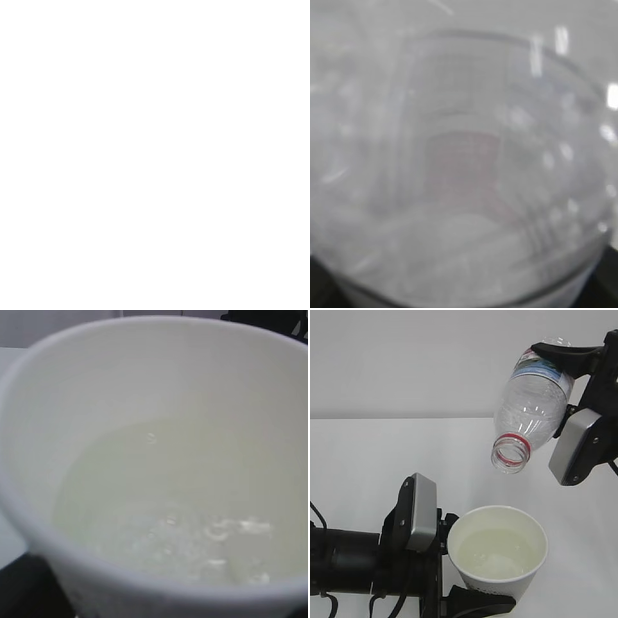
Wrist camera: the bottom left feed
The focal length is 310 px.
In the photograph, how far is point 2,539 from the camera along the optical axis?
0.247 metres

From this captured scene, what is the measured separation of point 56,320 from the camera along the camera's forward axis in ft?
2.369

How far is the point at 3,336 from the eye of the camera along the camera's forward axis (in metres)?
0.700

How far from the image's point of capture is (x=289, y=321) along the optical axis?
3.533 feet

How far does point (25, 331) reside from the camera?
2.329 feet
